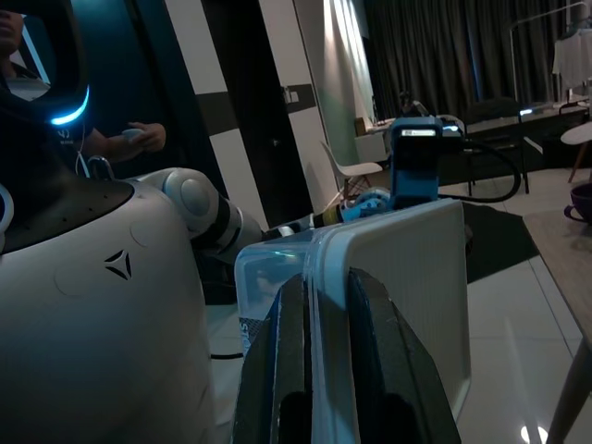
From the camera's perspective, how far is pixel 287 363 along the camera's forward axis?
0.07 meters

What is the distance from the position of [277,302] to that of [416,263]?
0.350 ft

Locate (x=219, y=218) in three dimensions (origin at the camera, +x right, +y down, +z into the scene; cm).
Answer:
(-8.4, 0.4, 41.7)

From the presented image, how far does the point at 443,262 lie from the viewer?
0.21m

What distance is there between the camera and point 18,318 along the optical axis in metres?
0.19

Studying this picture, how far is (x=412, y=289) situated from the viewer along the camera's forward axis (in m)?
0.17

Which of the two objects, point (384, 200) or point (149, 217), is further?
point (384, 200)

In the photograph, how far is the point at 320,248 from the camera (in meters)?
0.11

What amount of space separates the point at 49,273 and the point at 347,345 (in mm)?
175

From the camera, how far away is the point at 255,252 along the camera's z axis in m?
0.14

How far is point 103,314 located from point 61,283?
0.03 metres

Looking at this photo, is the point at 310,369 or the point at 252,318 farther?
the point at 252,318

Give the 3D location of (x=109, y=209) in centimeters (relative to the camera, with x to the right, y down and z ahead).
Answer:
(-12.6, -0.4, 25.4)

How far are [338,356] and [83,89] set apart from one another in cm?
23.1

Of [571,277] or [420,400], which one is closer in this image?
[420,400]

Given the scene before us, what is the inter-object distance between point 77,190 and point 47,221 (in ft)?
0.12

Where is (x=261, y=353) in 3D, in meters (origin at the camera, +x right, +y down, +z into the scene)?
(-0.007, 0.027, 0.073)

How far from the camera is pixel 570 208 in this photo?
753 millimetres

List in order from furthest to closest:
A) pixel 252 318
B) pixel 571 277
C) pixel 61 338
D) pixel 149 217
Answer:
pixel 571 277
pixel 149 217
pixel 61 338
pixel 252 318

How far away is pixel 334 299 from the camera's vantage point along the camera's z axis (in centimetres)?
10.5

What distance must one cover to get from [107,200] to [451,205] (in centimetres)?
22.5

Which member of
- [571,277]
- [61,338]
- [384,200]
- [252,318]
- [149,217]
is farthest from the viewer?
[571,277]

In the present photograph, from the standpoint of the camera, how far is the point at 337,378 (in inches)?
4.26
